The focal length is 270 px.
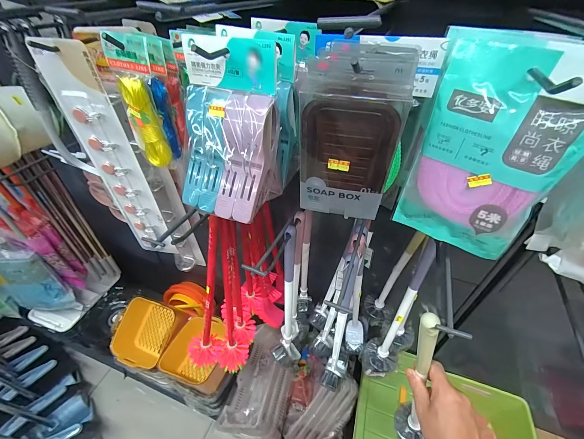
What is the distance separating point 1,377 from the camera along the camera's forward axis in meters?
1.226

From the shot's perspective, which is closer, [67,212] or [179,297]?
[67,212]

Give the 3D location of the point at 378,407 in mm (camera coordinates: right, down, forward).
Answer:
(285, 618, 892)

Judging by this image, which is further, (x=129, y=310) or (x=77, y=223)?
(x=129, y=310)

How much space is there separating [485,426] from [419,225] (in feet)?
4.130

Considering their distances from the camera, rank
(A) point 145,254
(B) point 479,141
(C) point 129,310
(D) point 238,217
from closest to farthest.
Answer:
(B) point 479,141 < (D) point 238,217 < (C) point 129,310 < (A) point 145,254

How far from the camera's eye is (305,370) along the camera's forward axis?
1.076 metres

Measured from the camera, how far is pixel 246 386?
42.92 inches

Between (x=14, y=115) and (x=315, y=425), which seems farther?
(x=315, y=425)

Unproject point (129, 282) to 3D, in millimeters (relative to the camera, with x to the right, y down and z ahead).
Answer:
(-796, 308, 1327)

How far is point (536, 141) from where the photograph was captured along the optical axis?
245 millimetres

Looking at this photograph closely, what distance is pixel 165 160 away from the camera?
368 mm

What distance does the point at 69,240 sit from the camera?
1070 millimetres

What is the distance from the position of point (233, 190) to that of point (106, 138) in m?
0.239

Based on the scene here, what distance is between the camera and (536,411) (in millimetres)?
1116

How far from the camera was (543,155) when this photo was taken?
0.811ft

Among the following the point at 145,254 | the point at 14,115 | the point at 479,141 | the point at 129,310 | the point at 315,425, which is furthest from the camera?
the point at 145,254

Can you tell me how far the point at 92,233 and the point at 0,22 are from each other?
83.6 centimetres

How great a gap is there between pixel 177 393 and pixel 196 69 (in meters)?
1.294

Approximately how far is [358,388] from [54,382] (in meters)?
1.397

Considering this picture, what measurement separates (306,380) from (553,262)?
102.2 centimetres

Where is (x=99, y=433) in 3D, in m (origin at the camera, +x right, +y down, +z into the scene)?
(-0.928, 1.027, 1.306)

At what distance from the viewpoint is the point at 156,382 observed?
45.77 inches
